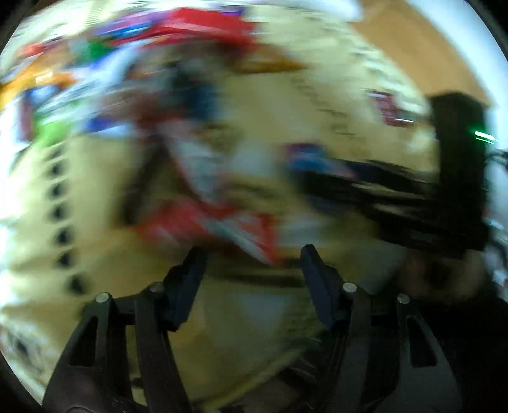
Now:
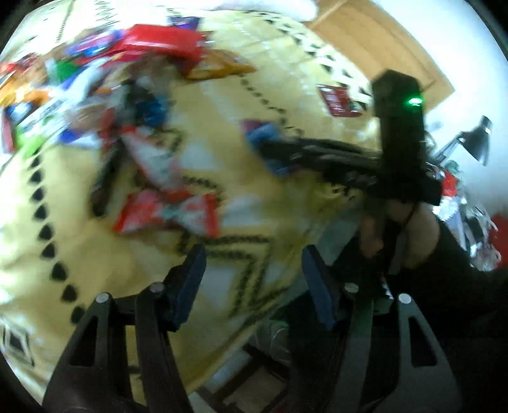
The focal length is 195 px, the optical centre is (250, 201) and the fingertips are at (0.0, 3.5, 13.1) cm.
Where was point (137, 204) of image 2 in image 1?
[174, 213]
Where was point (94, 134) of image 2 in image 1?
[127, 124]
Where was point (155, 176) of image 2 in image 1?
[198, 181]
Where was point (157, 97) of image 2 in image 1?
[202, 86]
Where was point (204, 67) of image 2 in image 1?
[253, 59]
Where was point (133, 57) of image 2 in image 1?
[174, 40]
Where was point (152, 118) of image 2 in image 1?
[196, 112]
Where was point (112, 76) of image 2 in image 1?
[151, 59]
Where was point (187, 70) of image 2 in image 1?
[235, 61]
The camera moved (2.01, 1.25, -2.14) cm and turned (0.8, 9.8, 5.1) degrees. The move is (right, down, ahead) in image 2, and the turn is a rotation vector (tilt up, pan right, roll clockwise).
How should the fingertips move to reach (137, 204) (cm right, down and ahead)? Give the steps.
In image 1: (174, 213)
Lens distortion: noticeable, but triangulation still works here
Without the rotation = (174, 213) rotated by (-0.8, -9.8, -5.1) degrees = (134, 226)
Disparity in y = 226 - 204 = 22 px
Pixels from centre = 226 - 201 = 25 px
Depth = (focal length * move down - pixels from centre * move ahead) / disparity = (195 * 1.25 - 25 * (-2.14)) / 22 = (243.75 - (-53.5)) / 22 = 297.25 / 22 = 13.5 cm
Right of the camera ≈ -9.0 cm
Down from the camera ≈ 0.2 cm
Offset = (right, down, depth) - fingertips = (-9.0, 0.2, 13.5) - (0.0, 3.5, 13.1) = (-9.0, -3.3, 0.4) cm
Is that point where the fingertips would close? no
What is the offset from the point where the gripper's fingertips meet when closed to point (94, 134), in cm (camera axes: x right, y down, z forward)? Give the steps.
In image 1: (127, 124)
Lens distortion: too large to triangulate
Depth ≈ 12.5 cm
Right of the camera ≈ -14.1 cm
Down from the camera ≈ -6.1 cm
Offset = (right, down, depth) - fingertips = (-14.1, -6.1, 12.5) - (0.0, 3.5, 13.1) = (-14.1, -9.6, -0.6) cm
Is that point where the fingertips would close? no
